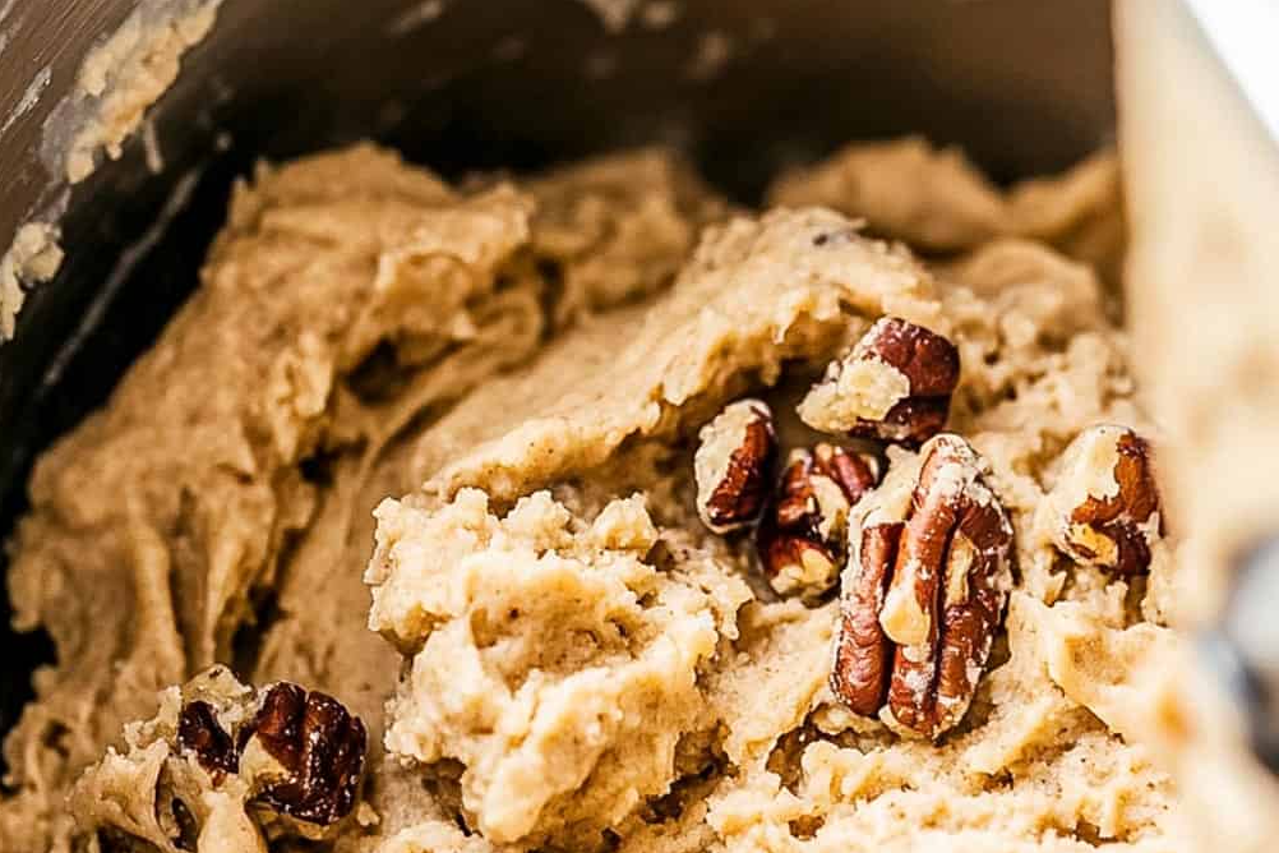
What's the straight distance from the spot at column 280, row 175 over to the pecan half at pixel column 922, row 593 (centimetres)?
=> It's about 8.7 centimetres.
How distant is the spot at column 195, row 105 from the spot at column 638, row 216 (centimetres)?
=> Close to 5.5 centimetres.
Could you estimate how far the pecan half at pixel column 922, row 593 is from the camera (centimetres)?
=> Somewhere near 29.9 centimetres.
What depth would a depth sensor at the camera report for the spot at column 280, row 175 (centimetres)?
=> I'd say 33.9 centimetres.
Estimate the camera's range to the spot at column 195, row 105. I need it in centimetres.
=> Estimated at 33.0 centimetres.
